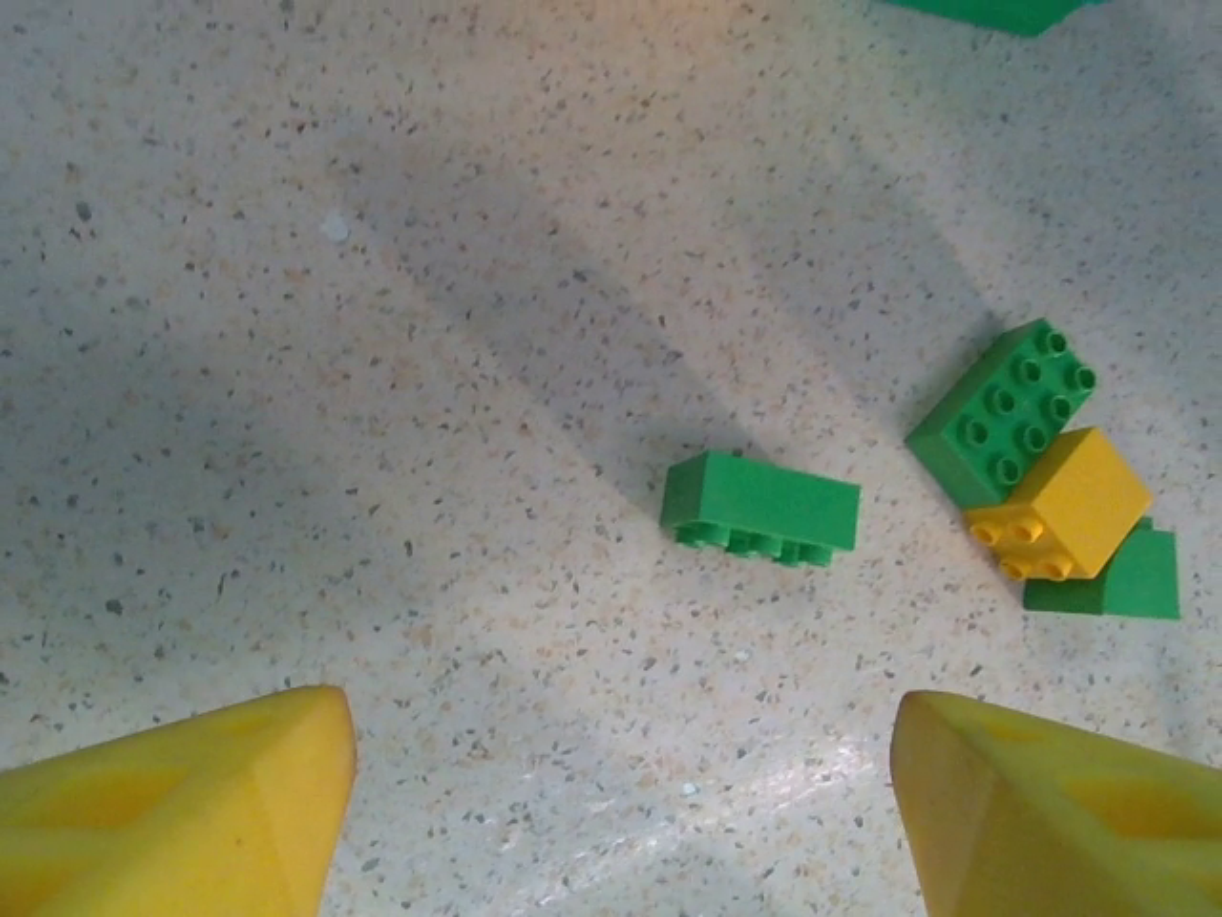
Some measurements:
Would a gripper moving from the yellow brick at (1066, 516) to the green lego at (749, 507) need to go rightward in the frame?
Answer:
No.
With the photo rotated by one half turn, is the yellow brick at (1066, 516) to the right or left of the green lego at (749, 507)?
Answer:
Left.
